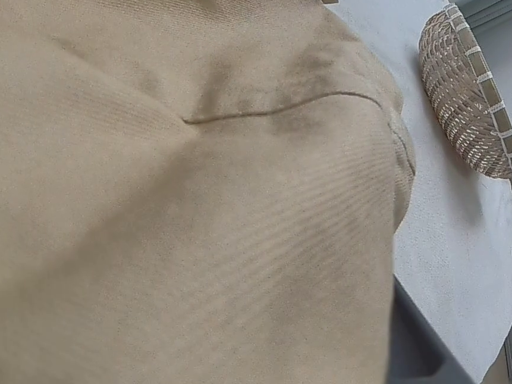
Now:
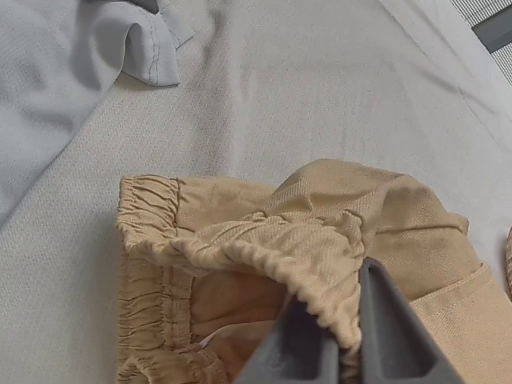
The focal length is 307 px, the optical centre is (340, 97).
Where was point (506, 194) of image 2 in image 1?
[414, 14]
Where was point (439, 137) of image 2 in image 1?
out of view
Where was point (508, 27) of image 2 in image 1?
out of view
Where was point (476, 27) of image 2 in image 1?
out of view
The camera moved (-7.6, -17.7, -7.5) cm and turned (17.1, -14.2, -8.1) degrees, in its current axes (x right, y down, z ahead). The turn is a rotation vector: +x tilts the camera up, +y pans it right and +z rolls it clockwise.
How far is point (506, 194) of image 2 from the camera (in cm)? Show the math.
Match in image 1: (414, 14)
Lens distortion: too large to triangulate
Estimated depth ≈ 62.2 cm
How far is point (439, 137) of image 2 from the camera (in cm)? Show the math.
Match in image 1: out of view, so can't triangulate
Estimated depth ≈ 46.9 cm
